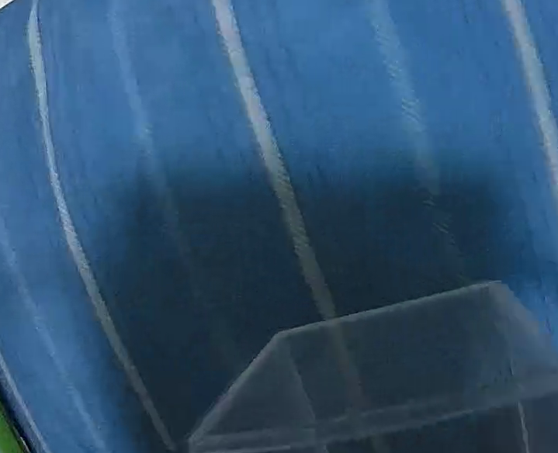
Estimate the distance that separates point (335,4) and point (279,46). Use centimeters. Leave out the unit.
1.8
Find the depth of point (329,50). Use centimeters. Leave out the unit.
11.2
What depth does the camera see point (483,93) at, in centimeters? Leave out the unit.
10.5
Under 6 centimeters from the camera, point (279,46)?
Nope.
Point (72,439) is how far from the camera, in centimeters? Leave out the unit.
15.2
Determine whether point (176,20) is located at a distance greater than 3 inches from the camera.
Yep.
